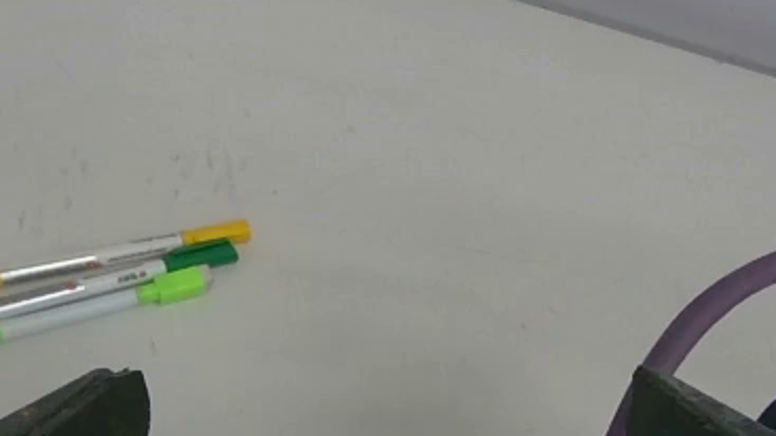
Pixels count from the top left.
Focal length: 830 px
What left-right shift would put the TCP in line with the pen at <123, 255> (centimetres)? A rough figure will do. left: 14
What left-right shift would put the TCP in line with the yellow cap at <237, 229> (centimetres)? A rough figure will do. left: 8
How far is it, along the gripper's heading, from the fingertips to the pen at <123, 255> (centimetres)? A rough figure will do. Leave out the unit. 20
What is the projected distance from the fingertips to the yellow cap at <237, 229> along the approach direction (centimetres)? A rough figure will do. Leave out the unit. 24
